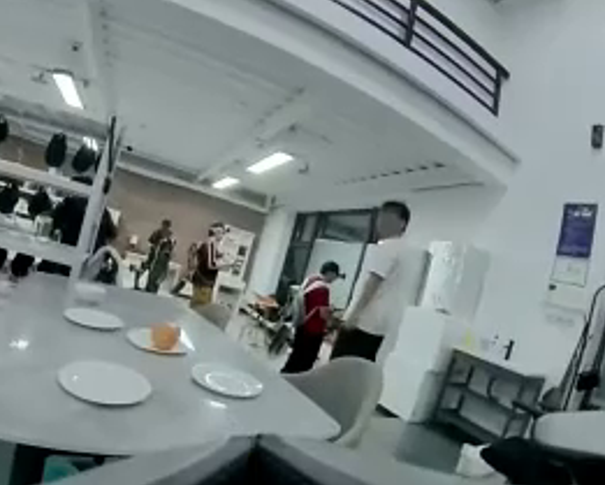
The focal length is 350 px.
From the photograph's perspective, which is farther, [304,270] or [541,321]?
[304,270]

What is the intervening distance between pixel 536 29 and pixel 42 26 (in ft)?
16.724

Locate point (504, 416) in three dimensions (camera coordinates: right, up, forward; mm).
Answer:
(1793, -1465, 2678)

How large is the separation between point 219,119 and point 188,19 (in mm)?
2321

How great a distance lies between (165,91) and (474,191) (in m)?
3.639

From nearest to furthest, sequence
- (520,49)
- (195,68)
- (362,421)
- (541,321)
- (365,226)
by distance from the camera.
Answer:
(362,421), (541,321), (195,68), (520,49), (365,226)

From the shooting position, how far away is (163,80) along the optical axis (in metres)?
3.435

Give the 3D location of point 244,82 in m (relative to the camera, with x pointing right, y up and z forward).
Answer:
(-0.535, 1.577, 3.252)

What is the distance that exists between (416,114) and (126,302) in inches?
98.83

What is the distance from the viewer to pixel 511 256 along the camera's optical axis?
3.136 metres

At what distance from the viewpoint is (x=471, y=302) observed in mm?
3250

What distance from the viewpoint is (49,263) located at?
2.110 meters

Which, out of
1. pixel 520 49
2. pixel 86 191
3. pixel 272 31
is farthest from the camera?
pixel 520 49

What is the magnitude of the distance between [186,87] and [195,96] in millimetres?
184

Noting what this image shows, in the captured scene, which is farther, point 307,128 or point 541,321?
point 307,128

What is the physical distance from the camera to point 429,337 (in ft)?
9.961

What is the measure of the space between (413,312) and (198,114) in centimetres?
343.9

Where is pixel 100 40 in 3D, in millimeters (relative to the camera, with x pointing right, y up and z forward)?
(-1752, 1872, 2618)

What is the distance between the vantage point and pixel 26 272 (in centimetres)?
203.0

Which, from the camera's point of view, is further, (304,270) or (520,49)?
(304,270)

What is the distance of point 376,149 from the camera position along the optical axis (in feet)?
13.583

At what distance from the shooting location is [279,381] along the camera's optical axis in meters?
0.813

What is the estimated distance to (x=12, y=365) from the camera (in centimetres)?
43.2
